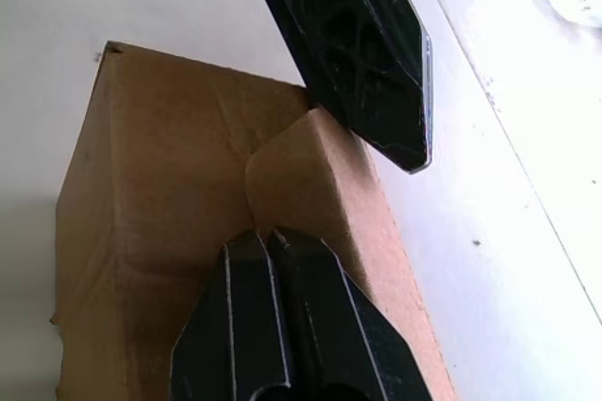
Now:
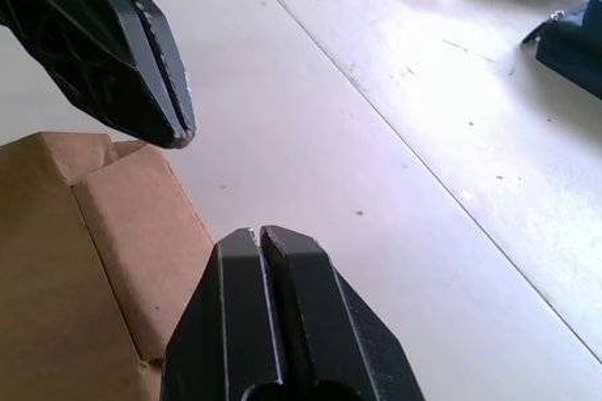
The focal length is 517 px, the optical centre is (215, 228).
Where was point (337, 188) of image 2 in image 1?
[458, 209]
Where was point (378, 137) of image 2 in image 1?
[504, 166]
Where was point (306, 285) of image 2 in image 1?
on the gripper
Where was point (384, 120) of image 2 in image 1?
[511, 149]
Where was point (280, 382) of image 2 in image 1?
on the gripper
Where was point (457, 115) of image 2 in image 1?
[582, 167]
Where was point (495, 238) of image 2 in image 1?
[601, 312]
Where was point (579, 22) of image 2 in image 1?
out of view
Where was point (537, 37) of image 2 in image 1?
out of view
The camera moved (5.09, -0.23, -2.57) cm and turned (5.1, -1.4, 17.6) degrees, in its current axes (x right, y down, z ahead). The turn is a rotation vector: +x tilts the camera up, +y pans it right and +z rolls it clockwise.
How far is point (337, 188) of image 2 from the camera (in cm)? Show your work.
Same point in image 1: (458, 209)
Lens distortion: small
Without the rotation = (458, 209) rotated by (-5.1, 1.4, -17.6) degrees = (462, 179)
Shift in x = 462 − 337 = 125 px
Pixels from centre = 462 − 215 = 247 px
Depth = (focal length × move right − pixels from centre × move ahead) ÷ shift = (517 × 5.09 − 247 × (-2.57)) ÷ 125 = (2631.53 − (-634.79)) ÷ 125 = 3266.32 ÷ 125 = 26.1 cm
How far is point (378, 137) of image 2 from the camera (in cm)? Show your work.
Same point in image 1: (504, 166)
Lens distortion: small
Without the rotation = (504, 166) rotated by (-5.1, 1.4, -17.6) degrees = (491, 125)
Shift in x = 491 − 378 = 113 px
Pixels from centre = 491 − 215 = 276 px
Depth = (focal length × move right − pixels from centre × move ahead) ÷ shift = (517 × 5.09 − 276 × (-2.57)) ÷ 113 = (2631.53 − (-709.32)) ÷ 113 = 3340.85 ÷ 113 = 29.6 cm
